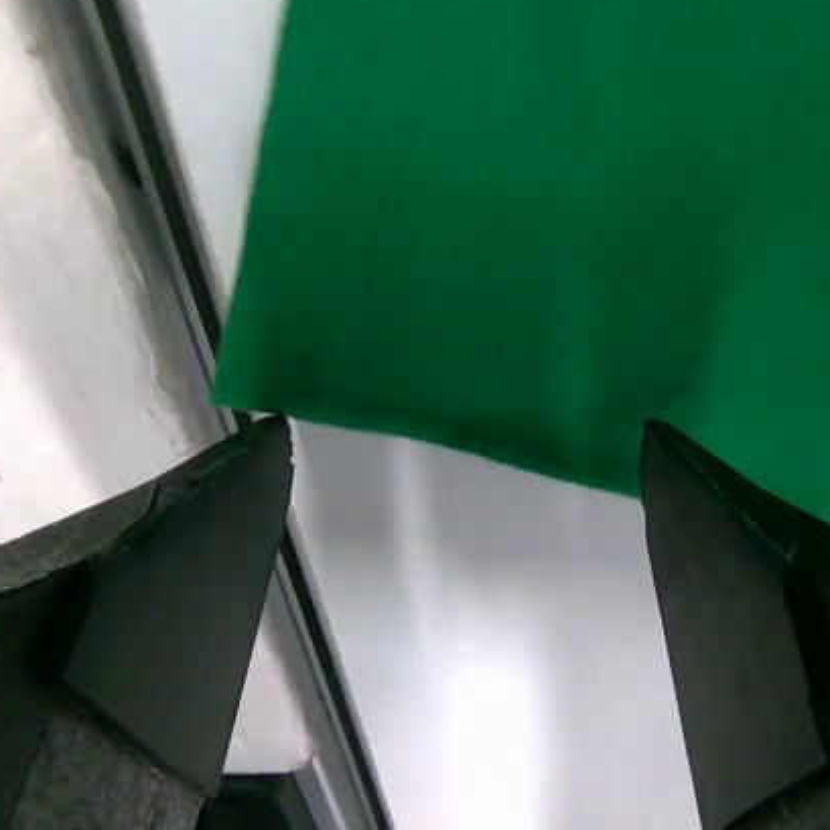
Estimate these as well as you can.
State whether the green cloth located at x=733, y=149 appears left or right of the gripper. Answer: Right.
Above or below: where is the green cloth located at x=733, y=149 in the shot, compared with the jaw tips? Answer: Above.
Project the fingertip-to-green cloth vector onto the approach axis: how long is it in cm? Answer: 1.7 centimeters.
